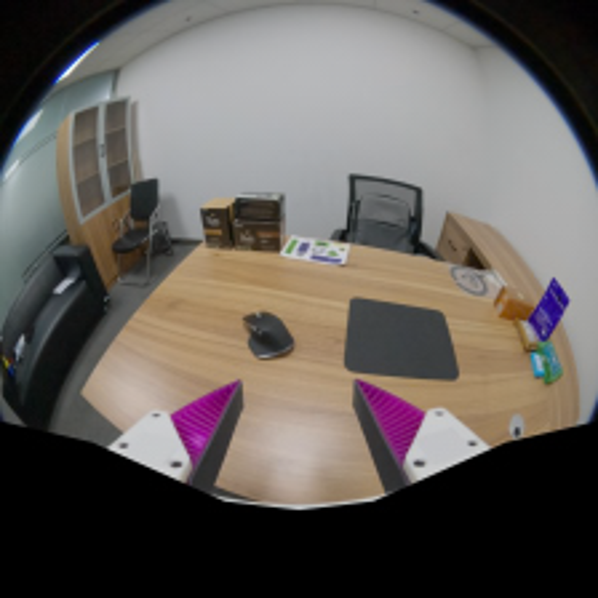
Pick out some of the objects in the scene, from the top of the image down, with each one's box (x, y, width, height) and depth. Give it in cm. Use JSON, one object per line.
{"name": "black chair", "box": [331, 174, 109, 85], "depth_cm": 103.8}
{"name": "black chair", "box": [112, 179, 62, 107], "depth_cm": 197.9}
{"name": "brown cardboard box", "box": [200, 198, 35, 50], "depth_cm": 64.6}
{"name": "brown cardboard box", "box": [232, 219, 54, 32], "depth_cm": 68.0}
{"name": "black mouse pad", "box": [344, 299, 115, 80], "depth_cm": 46.3}
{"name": "black computer mouse", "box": [243, 312, 51, 48], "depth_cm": 42.7}

